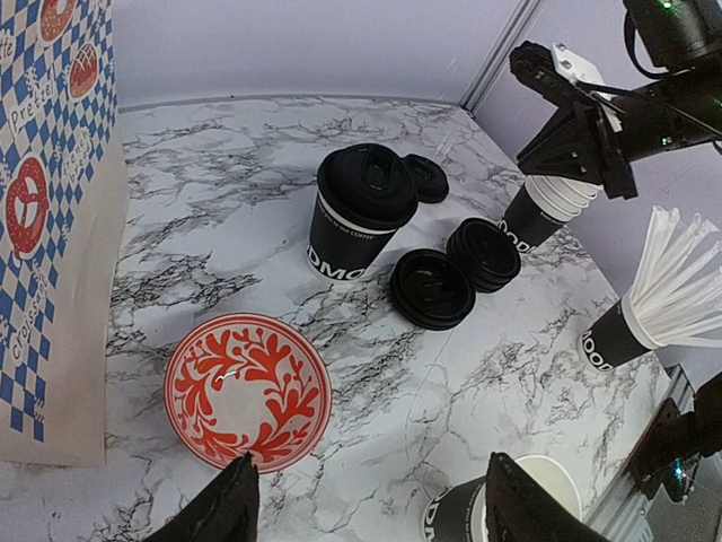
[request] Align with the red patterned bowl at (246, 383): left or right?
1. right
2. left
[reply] 2. left
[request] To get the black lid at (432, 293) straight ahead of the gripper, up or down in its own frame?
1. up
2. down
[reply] 2. down
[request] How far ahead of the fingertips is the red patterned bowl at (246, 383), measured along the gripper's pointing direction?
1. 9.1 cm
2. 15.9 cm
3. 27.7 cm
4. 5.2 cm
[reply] 2. 15.9 cm
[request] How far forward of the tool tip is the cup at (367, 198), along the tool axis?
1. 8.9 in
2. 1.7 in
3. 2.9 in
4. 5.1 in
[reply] 1. 8.9 in
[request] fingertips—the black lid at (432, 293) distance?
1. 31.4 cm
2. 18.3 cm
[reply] 1. 31.4 cm
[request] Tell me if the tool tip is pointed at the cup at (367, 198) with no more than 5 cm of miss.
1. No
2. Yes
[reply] 2. Yes
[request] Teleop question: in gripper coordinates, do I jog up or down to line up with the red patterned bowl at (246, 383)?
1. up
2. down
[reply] 2. down
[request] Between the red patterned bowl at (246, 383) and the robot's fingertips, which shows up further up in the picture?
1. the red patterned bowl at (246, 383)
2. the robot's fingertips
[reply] 1. the red patterned bowl at (246, 383)
